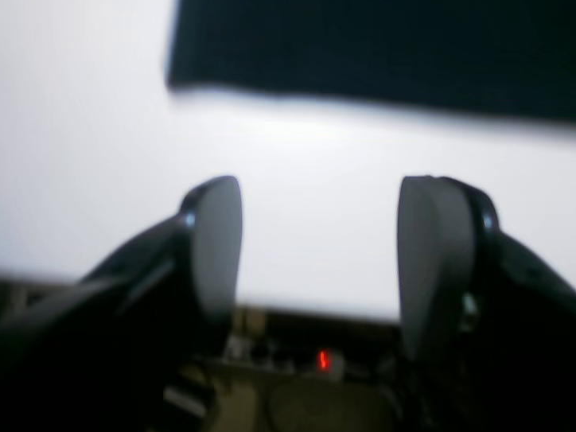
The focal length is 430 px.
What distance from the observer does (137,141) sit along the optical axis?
0.21 meters

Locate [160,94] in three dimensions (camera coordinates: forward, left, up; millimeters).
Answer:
(209, 59, 56)

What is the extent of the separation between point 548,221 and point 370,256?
0.08 meters

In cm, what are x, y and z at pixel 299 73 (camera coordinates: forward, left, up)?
(20.3, -0.6, 6.6)

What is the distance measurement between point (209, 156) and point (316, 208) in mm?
54

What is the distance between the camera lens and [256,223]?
19.2 cm

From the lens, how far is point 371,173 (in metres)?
0.19

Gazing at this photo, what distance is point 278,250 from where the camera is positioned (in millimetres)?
188

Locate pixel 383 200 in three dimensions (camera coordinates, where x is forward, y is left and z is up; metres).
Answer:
(0.186, -0.042, 0.006)

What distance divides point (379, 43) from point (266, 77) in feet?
0.18

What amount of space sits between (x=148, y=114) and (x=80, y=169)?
0.04 metres

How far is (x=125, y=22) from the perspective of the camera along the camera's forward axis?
0.716 feet

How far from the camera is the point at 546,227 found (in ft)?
0.58

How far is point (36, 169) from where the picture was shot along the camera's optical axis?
21.0 cm

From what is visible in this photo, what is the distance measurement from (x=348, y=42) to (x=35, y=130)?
6.00 inches

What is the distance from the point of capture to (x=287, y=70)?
0.669 feet

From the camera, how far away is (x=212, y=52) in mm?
210

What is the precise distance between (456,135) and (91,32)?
0.18 metres
